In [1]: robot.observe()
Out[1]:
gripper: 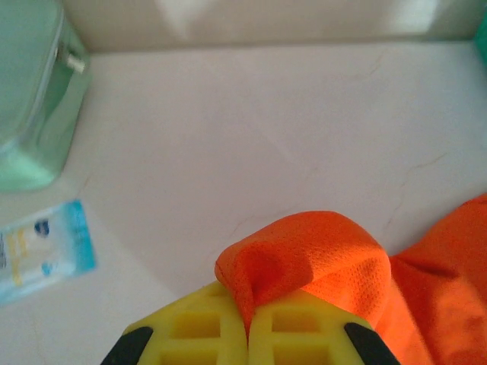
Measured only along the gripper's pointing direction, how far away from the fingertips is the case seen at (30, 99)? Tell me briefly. Around 26.9 cm forward.
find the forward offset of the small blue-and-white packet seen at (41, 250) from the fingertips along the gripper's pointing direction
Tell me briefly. 20.5 cm.
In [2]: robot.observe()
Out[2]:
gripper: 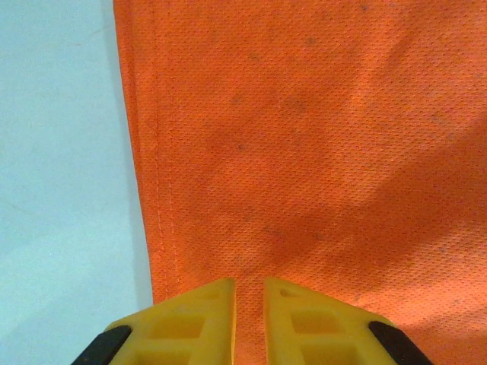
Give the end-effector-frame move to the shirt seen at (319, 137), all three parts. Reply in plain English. 2.4 cm right, 4.2 cm up and 2.9 cm forward in the gripper frame.
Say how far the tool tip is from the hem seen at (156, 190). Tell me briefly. 5.5 cm from the fingertips.
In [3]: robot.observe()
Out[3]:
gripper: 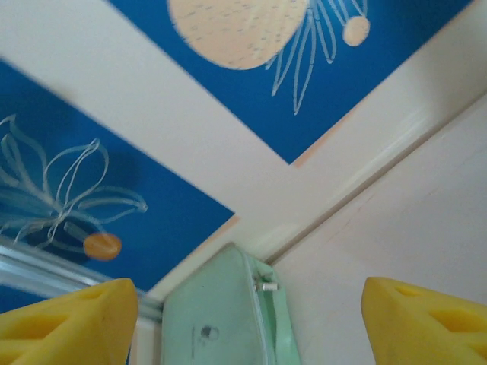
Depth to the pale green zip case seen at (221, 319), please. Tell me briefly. 46.2 cm.
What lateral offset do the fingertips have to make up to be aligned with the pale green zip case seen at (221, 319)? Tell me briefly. Just about 3.9 cm left.
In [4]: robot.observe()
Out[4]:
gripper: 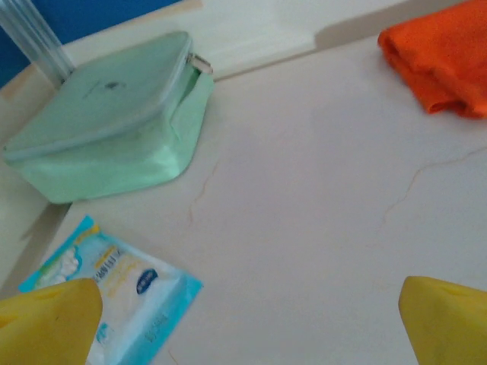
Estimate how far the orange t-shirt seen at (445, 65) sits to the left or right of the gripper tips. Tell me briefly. Should be 21.7 cm right.
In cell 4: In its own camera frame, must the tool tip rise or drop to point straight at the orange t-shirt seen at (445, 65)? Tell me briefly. It's up.
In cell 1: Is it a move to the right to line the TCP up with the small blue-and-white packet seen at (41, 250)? No
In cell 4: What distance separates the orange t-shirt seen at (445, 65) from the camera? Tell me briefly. It's about 32.4 cm away.
